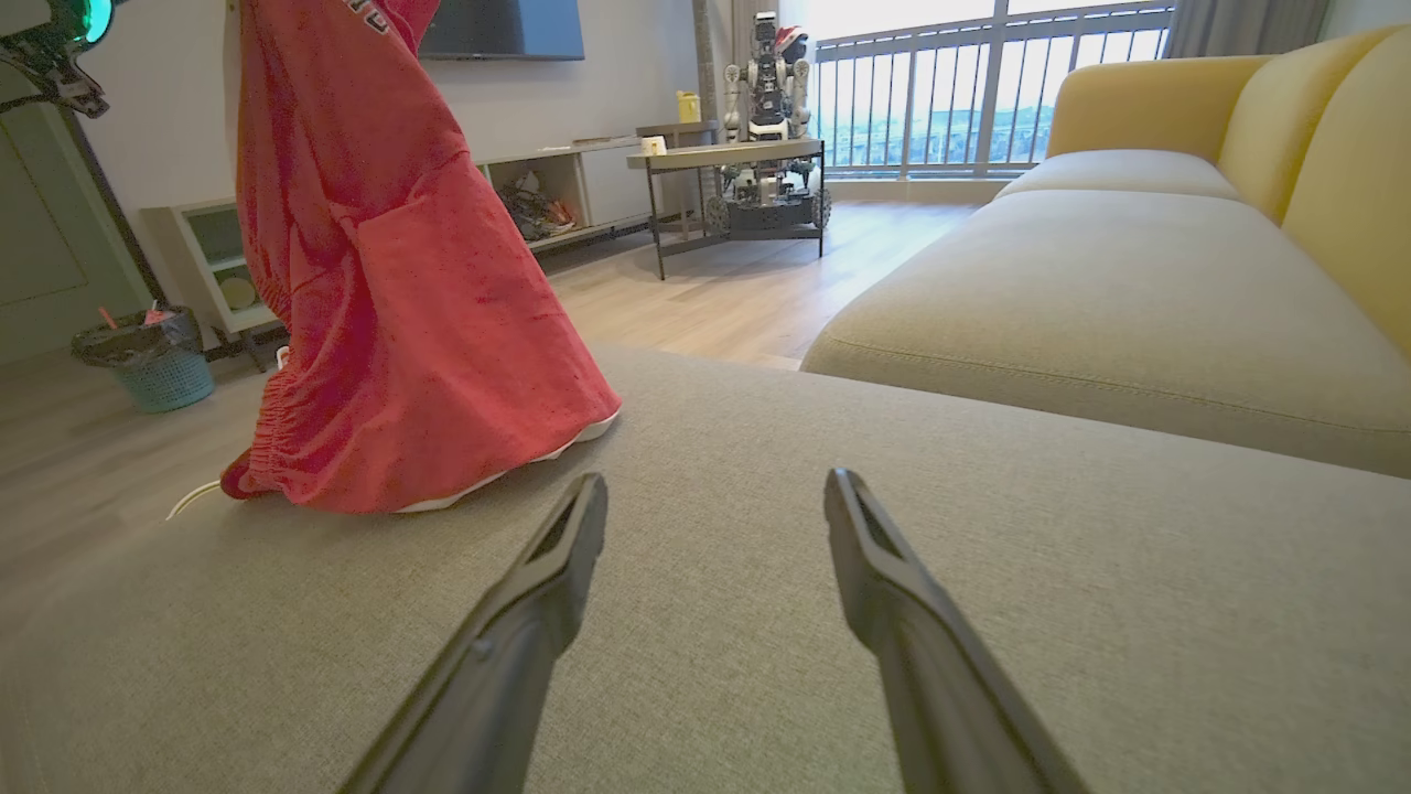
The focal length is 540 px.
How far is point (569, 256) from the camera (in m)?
2.865
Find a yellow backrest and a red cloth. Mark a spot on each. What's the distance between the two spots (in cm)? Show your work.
Yellow backrest: pixel (1285, 95), depth: about 118.8 cm
Red cloth: pixel (438, 384), depth: about 27.9 cm
Offset in the image plane: about 169.4 cm
Depth offset = 118.8 - 27.9 = 90.9 cm
Distance = sqrt(offset in the image plane^2 + depth offset^2) = sqrt(169.4^2 + 90.9^2) = 192.2 cm
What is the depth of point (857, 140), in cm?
376.2
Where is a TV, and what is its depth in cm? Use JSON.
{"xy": [482, 29], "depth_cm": 225.2}
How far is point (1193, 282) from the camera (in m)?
0.617
